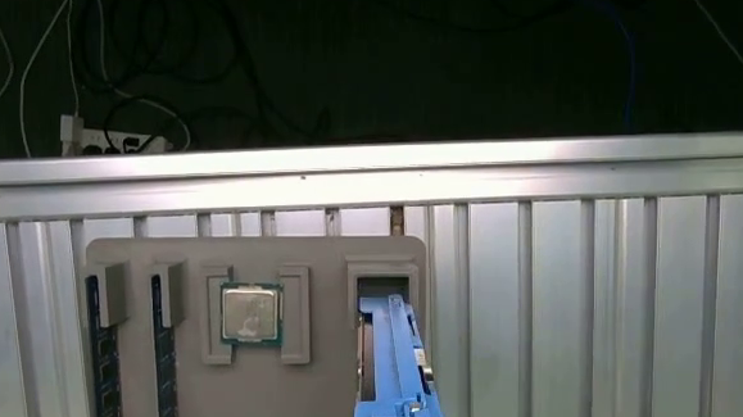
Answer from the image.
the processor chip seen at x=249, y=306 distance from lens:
29.9 centimeters
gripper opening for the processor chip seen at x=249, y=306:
3.4 centimeters
